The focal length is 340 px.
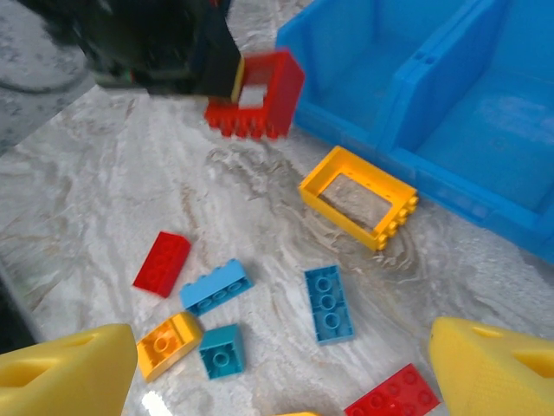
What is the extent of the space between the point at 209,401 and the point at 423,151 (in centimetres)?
32.8

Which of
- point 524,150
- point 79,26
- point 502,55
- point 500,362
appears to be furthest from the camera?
point 502,55

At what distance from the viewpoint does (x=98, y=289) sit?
14.54 inches

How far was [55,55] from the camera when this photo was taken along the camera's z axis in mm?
562

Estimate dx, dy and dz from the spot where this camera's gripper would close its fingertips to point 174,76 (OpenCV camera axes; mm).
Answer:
(-61, -111, 101)

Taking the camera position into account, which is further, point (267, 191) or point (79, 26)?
point (267, 191)

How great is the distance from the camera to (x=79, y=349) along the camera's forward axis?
74 millimetres

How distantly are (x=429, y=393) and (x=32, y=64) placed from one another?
0.699m

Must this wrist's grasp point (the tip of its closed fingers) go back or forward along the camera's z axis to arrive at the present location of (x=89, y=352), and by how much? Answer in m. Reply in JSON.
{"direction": "back", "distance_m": 0.020}

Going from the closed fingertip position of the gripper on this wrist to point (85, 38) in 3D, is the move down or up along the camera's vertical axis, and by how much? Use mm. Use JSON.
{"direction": "up", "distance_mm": 124}

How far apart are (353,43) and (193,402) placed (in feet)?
1.465

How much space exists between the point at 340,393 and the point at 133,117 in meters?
0.460

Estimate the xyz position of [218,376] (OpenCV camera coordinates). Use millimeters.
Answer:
(-51, 144, 287)

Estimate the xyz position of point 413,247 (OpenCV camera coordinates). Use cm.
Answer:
(12.9, 3.7, 32.3)

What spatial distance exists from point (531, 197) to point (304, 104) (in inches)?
9.59

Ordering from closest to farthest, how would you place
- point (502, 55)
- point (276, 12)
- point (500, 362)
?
point (500, 362)
point (502, 55)
point (276, 12)

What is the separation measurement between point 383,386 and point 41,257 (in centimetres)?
40.6

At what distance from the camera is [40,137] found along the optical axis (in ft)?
1.742

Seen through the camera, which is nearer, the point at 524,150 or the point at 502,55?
the point at 524,150

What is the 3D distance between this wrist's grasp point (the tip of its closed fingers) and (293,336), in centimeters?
22.5

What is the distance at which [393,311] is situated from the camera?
0.975 feet

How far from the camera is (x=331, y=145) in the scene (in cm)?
38.2

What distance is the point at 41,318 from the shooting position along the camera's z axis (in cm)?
36.5

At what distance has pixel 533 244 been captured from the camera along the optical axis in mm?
266

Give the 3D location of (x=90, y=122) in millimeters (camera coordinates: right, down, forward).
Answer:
(-294, -134, 525)

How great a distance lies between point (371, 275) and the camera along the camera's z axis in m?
0.318

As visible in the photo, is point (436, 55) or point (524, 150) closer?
point (436, 55)
